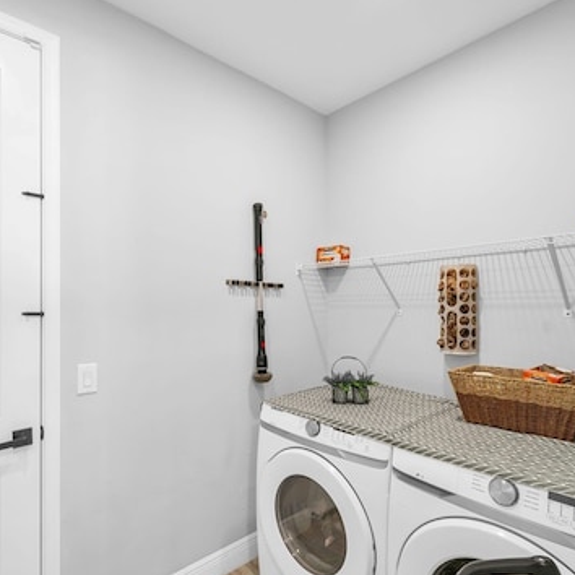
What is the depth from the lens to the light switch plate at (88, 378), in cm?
157.8
